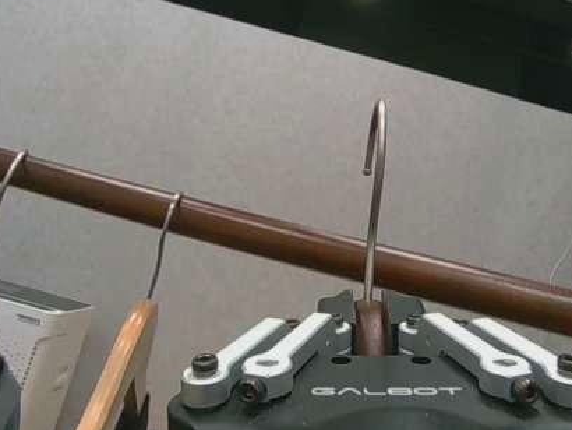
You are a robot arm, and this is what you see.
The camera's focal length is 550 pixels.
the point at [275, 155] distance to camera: 1085 millimeters
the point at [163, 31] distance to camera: 1125 millimeters
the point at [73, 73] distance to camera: 1138 millimeters
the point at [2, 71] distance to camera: 1148 millimeters
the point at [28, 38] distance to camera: 1147 millimeters
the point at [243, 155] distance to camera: 1093 millimeters
